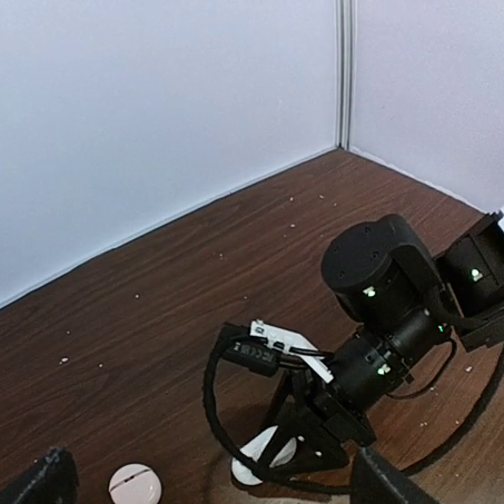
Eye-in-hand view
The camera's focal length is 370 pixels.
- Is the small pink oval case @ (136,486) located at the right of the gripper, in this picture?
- no
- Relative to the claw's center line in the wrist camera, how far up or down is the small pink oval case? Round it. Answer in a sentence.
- Nudge it 22cm down.
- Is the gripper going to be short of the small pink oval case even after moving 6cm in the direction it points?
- yes
